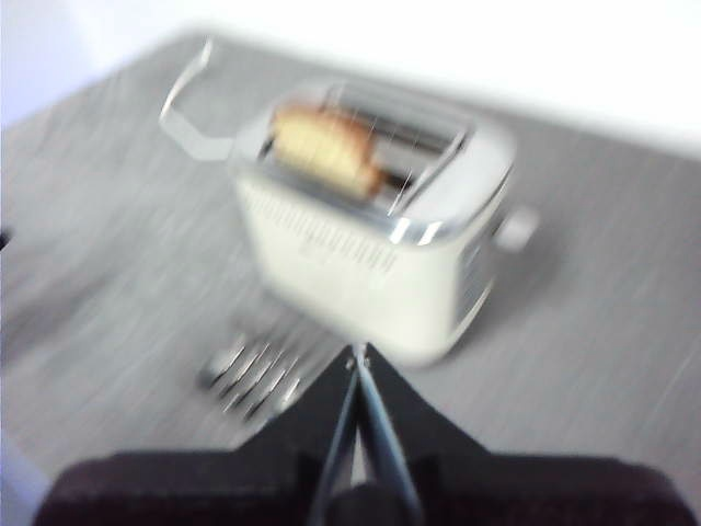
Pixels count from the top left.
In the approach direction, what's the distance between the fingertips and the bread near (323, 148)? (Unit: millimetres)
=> The approach depth from the fingertips to the bread near (323, 148) is about 311 millimetres.
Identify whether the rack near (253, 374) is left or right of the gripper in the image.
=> Aligning the TCP with the rack near (253, 374) requires a shift to the left.
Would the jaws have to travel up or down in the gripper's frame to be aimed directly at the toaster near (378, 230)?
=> In the tool frame, pointing straight at the toaster near (378, 230) requires the gripper to move down.
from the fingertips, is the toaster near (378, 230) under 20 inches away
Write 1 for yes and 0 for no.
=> 1
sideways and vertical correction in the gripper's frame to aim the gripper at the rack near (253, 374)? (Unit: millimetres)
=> The sideways and vertical offset from the gripper's axis to the rack near (253, 374) is 109 millimetres left and 219 millimetres down.
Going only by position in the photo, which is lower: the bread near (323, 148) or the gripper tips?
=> The gripper tips are lower in the photo.
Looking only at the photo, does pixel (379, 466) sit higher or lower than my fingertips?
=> In the photo, pixel (379, 466) appears lower than the fingertips.
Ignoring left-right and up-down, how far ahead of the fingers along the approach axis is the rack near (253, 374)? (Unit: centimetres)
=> In the pointing direction, the distance still to close between the jaws and the rack near (253, 374) is 32.7 centimetres.
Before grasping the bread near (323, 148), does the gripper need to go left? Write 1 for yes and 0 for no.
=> 1
